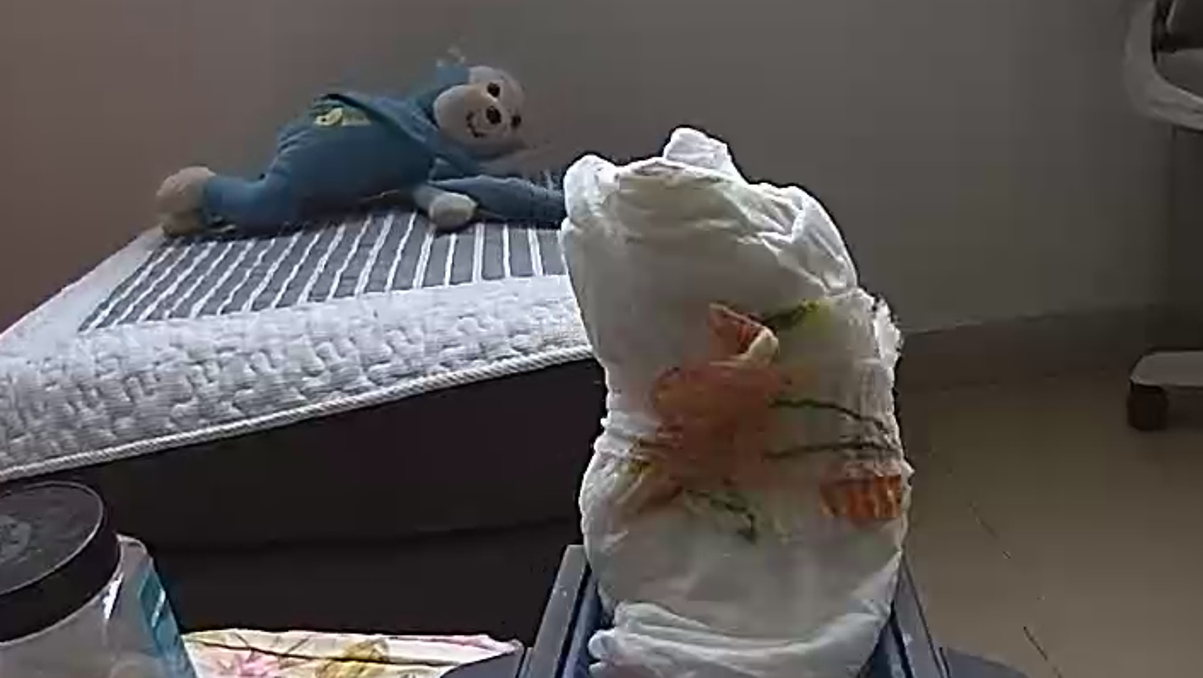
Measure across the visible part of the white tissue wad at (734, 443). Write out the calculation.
Real size ≈ 3.1 cm
Endpoints: (594, 452), (896, 434)
Apparent size = sqrt((896 - 594)^2 + (452 - 434)^2) = 303 px
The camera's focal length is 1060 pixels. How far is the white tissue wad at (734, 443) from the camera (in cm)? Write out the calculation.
Distance from the camera = focal length * real size / apparent size = 1060 * 3.1 / 303 = 10.8 cm
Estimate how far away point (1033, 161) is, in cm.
136.4
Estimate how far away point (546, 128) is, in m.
1.230
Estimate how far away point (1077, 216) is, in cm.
140.5
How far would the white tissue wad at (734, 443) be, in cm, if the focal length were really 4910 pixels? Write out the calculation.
Distance from the camera = focal length * real size / apparent size = 4910 * 3.1 / 303 = 50.2 cm
